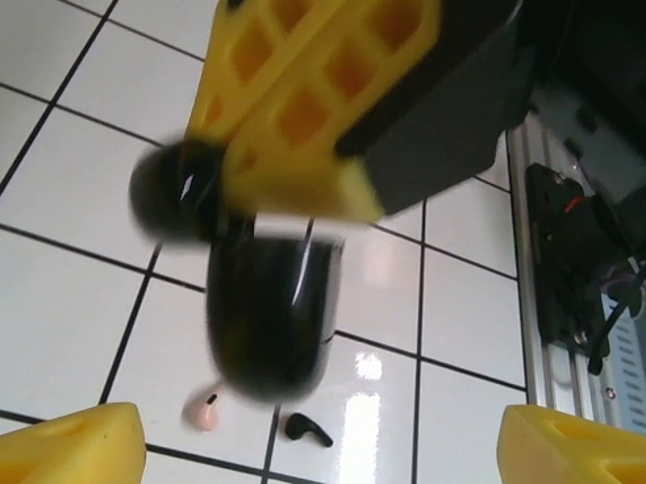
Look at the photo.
Operator: Next: pixel [125, 38] or pixel [138, 304], which is closer to the camera?
Options: pixel [125, 38] | pixel [138, 304]
Robot: pixel [138, 304]
Operator: Which is the more distant of pixel [249, 1] and the black earbud at [307, 426]?
Options: pixel [249, 1] | the black earbud at [307, 426]
Robot: the black earbud at [307, 426]
Operator: Pixel [298, 111] or the pink earbud at [201, 412], which one's closer?
Options: the pink earbud at [201, 412] | pixel [298, 111]
Robot: pixel [298, 111]
Operator: how far apart the pink earbud at [201, 412] and the black earbud at [307, 426]
Options: 11 cm | 6 cm | 19 cm | 4 cm
Robot: 6 cm
Operator: How far is pixel [415, 192] from pixel [125, 38]?
Options: 37 cm | 16 cm | 56 cm | 25 cm
Robot: 37 cm
